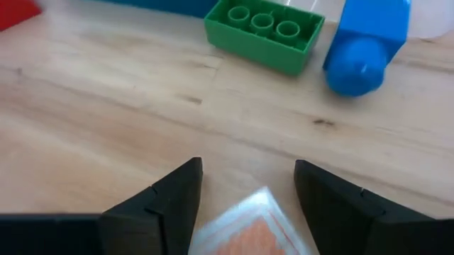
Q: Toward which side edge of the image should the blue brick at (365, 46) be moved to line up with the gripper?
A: left
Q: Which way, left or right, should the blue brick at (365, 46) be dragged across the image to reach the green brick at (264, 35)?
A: left
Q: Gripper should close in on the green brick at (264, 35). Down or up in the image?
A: up
